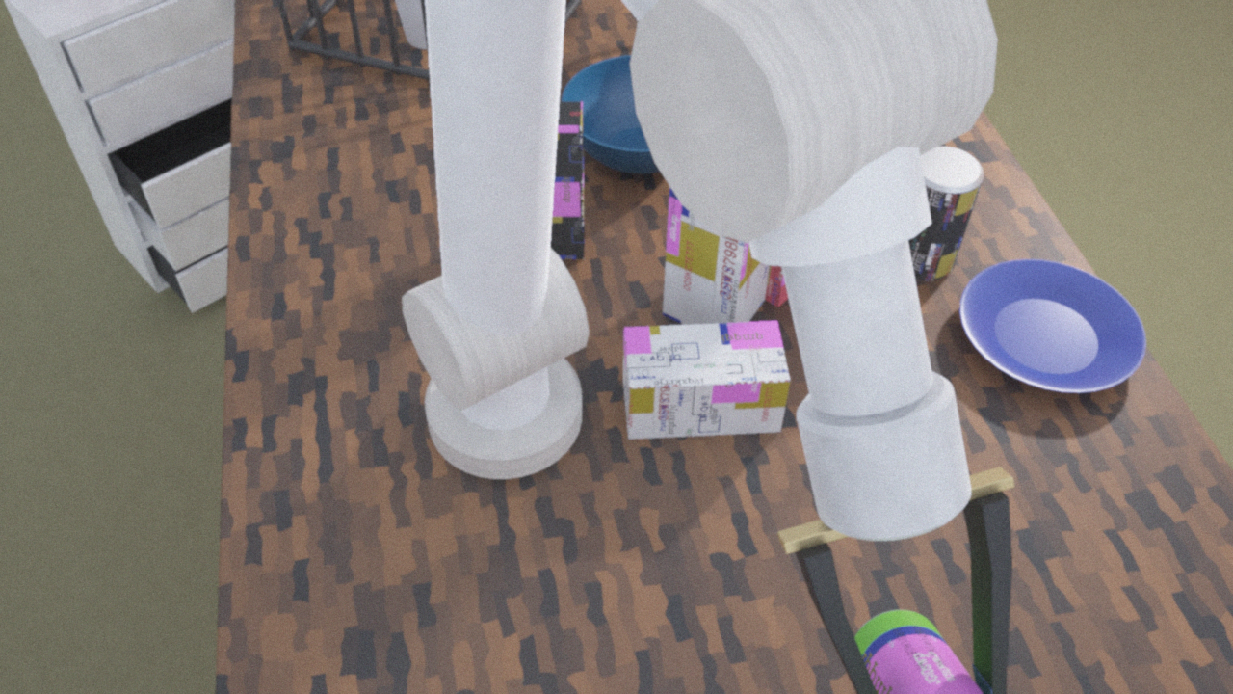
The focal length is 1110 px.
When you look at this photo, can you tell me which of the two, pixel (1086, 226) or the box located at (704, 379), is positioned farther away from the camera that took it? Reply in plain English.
Looks like pixel (1086, 226).
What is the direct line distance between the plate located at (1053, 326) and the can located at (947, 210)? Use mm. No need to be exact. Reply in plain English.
Best guess: 156 mm.
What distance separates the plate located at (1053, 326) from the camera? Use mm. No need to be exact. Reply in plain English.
The camera is 1061 mm from the plate located at (1053, 326).
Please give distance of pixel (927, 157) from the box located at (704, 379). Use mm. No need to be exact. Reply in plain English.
Approximately 318 mm.
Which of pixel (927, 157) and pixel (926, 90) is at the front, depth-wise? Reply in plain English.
It's pixel (926, 90).
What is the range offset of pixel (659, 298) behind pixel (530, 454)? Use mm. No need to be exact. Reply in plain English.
163 mm more distance.
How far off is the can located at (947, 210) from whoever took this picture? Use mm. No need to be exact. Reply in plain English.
It's about 1030 mm away.
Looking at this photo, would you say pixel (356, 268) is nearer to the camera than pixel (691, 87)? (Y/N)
N
